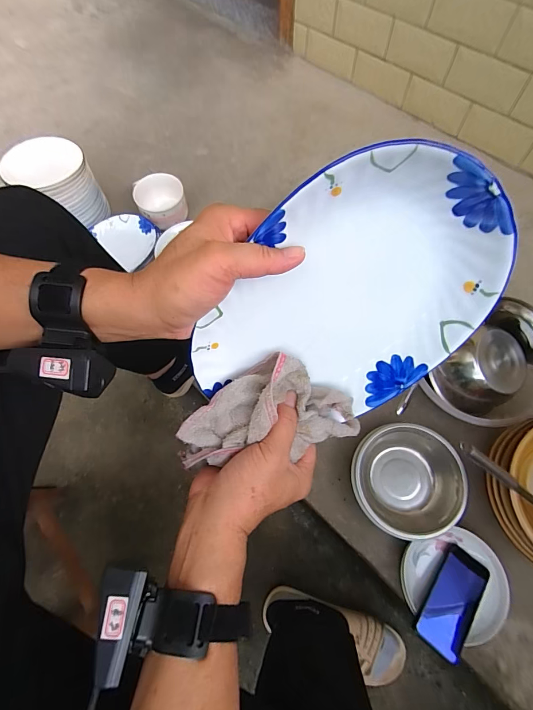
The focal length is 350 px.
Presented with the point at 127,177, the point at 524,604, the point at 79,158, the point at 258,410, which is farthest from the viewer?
the point at 127,177

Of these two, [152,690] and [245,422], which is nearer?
[152,690]

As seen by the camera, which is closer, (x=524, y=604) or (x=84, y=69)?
(x=524, y=604)

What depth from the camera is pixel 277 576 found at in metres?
0.717

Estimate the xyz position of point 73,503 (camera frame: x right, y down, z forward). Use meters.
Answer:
(-0.427, 0.328, 0.771)

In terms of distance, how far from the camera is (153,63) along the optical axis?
1.321 meters

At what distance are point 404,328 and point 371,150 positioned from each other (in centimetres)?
14.6

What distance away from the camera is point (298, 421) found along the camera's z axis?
1.078 ft

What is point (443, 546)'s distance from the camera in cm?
63.7

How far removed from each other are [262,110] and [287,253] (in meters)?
1.320

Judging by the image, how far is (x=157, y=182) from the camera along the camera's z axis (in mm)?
922

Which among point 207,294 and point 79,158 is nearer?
point 207,294

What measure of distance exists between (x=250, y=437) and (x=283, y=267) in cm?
15.0

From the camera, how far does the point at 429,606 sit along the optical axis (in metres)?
0.580

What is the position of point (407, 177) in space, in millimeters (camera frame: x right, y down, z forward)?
(92, -116, 227)

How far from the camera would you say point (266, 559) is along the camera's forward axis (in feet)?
2.389

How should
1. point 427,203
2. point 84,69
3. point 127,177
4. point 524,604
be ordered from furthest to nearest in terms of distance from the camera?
1. point 84,69
2. point 127,177
3. point 524,604
4. point 427,203

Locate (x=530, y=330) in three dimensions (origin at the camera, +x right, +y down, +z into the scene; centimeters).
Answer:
(50.3, -4.6, 66.6)

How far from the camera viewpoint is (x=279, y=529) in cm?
74.3

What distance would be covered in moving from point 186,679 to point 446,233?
1.133ft

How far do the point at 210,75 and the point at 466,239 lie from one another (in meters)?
1.420

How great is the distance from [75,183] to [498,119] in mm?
1158

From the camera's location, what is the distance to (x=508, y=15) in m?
0.860
